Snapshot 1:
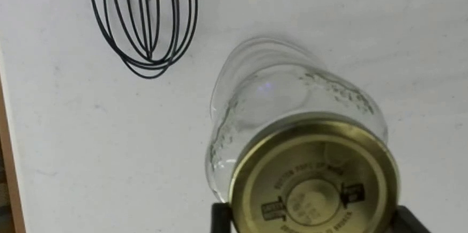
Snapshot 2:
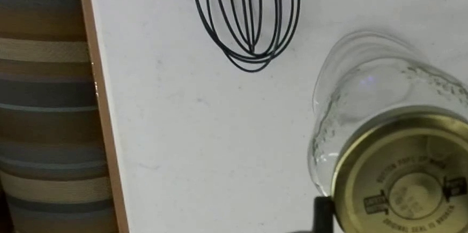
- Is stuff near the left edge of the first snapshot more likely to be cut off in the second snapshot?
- no
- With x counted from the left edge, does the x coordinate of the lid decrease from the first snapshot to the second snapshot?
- no
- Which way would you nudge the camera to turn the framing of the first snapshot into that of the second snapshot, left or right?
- left
